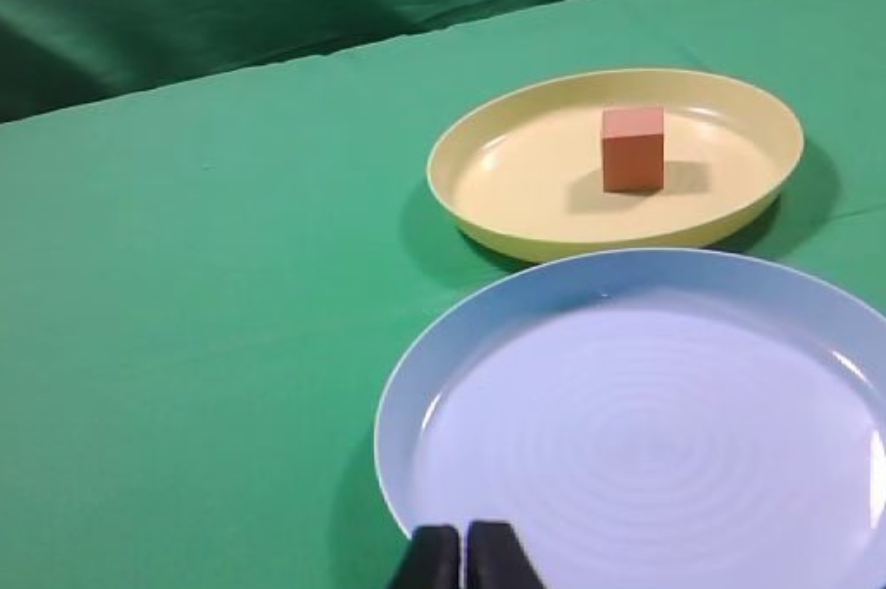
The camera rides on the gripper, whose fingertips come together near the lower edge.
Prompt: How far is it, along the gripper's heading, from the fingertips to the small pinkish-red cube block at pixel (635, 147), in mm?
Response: 361 mm

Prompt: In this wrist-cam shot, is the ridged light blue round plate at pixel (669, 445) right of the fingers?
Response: yes

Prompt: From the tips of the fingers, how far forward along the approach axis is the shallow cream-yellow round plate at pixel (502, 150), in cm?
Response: 42.6 cm

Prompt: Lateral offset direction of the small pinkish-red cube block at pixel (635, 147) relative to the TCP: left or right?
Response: right

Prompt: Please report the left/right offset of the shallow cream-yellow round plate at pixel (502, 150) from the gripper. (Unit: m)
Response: 0.027 m to the right

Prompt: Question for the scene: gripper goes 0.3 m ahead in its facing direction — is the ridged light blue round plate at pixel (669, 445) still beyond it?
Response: no

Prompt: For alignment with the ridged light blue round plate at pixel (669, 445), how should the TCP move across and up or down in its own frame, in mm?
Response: 78 mm to the right and 70 mm down

